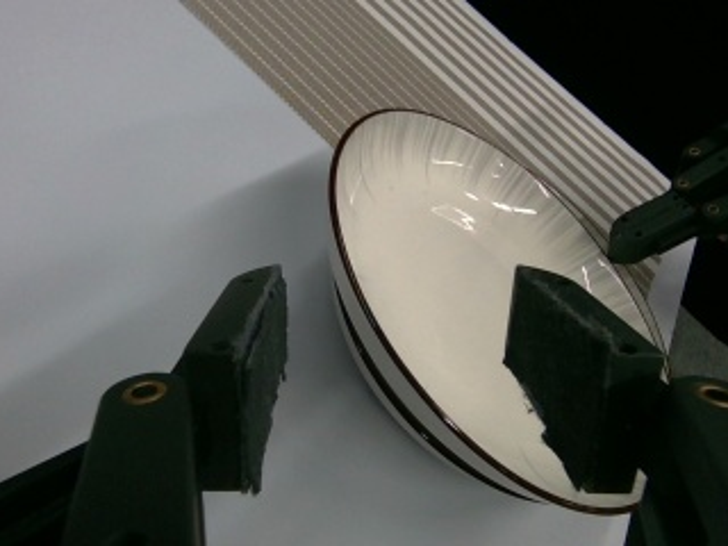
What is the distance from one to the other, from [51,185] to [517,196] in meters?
0.230

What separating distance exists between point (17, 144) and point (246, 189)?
94mm

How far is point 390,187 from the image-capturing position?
244mm

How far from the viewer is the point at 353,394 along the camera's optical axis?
8.06 inches

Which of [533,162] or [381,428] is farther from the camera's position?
[533,162]

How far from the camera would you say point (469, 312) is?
0.805 ft

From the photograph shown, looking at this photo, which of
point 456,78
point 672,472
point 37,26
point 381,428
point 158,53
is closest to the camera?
point 672,472

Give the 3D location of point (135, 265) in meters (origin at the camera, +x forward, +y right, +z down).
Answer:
(0.191, -0.089, -0.003)

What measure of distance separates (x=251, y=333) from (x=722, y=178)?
275 millimetres

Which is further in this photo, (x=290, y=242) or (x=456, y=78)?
(x=456, y=78)

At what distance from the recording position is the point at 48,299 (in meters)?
0.170

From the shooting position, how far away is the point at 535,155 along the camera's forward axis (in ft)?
1.263

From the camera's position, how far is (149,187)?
0.212m

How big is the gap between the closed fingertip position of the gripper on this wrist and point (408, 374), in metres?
0.051

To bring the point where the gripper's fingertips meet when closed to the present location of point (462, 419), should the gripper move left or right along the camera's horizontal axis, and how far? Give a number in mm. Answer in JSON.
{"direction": "right", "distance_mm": 32}

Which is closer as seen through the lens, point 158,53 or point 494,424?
point 494,424

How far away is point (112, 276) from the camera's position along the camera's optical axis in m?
0.185

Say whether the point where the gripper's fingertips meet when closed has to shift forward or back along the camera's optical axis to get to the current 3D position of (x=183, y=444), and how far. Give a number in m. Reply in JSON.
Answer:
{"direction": "back", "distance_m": 0.057}

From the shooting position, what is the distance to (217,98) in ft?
0.857

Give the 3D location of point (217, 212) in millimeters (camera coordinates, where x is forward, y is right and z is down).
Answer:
(222, -66, -27)

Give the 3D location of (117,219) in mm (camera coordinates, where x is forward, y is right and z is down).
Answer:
(198, -100, -22)

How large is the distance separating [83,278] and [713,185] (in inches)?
11.71

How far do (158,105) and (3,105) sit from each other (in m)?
0.064

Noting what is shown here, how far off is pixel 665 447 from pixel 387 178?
0.190 metres

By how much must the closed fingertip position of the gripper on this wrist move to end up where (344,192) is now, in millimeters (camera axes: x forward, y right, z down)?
(91, -16, -41)

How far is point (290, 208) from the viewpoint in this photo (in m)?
0.243

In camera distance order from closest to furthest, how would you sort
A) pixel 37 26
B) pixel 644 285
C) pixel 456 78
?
pixel 37 26 < pixel 644 285 < pixel 456 78
